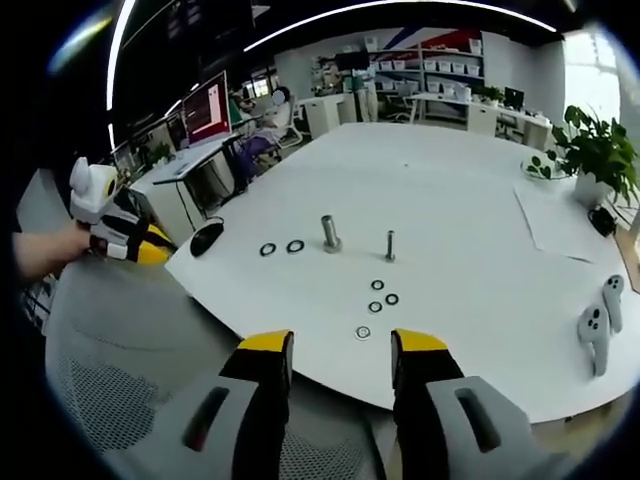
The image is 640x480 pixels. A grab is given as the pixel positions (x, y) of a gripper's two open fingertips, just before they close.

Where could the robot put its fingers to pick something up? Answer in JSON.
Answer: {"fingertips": [[380, 255], [400, 240]]}

